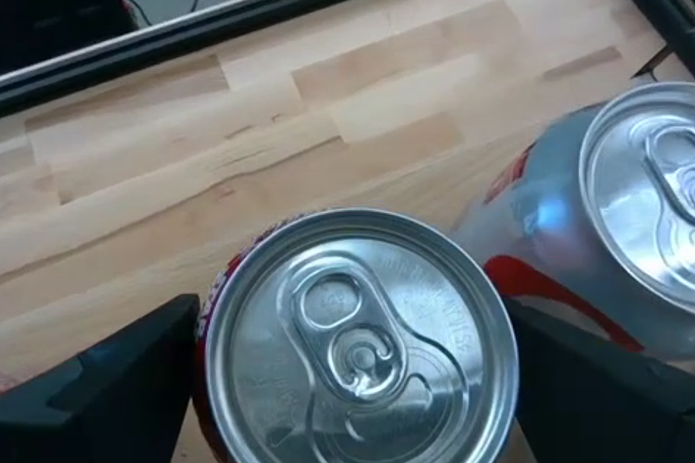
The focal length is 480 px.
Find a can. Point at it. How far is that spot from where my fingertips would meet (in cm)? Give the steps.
Where the fingertips would meet: pixel (346, 317), depth ≈ 11.0 cm
Can: pixel (354, 396), depth ≈ 8.5 cm
Ahead = object depth − fingertip depth = 8.5 − 11.0 = -2.5 cm
Right of the fingertips ≈ -0.1 cm
Down from the fingertips ≈ 1.0 cm
Distance = √(ahead² + right² + down²) = √((-2.5)² + (-0.1)² + 1.0²) = 2.7 cm
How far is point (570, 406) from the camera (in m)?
0.078
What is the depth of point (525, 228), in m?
0.111
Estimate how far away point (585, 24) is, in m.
0.446
